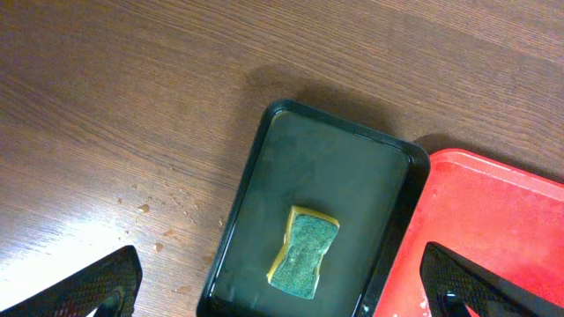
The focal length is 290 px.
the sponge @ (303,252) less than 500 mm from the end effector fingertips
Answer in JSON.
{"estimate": true}

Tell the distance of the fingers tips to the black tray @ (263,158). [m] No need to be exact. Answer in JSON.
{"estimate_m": 0.25}

